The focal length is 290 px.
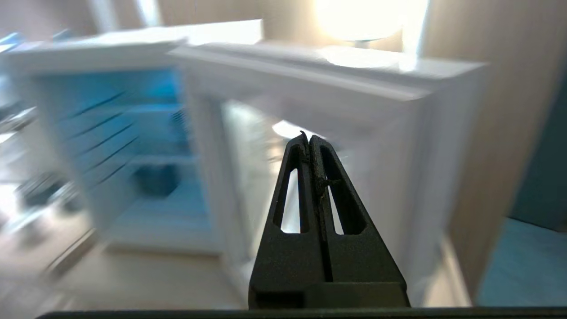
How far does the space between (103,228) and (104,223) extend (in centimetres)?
1.2

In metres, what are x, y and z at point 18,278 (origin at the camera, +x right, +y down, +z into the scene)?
(-0.620, 0.278, 0.691)

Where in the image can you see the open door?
(337, 88)

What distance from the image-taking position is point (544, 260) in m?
1.559

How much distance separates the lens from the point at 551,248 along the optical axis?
1609 millimetres

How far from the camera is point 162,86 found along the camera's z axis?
2.348 feet

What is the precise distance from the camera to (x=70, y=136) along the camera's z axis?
2.066 feet

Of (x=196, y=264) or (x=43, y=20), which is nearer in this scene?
(x=196, y=264)

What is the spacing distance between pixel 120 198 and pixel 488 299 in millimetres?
1684

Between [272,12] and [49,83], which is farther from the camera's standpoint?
[272,12]

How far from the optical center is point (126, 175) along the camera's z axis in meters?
0.779

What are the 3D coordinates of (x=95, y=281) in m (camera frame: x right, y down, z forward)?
(-0.419, 0.273, 0.656)

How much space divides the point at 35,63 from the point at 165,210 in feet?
1.348

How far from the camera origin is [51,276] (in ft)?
2.149

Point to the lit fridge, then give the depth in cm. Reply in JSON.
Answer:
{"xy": [108, 51], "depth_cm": 47.1}

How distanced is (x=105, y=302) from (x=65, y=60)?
472 mm

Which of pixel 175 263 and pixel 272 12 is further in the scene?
pixel 272 12

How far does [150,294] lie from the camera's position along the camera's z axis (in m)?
0.610

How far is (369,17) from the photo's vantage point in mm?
691
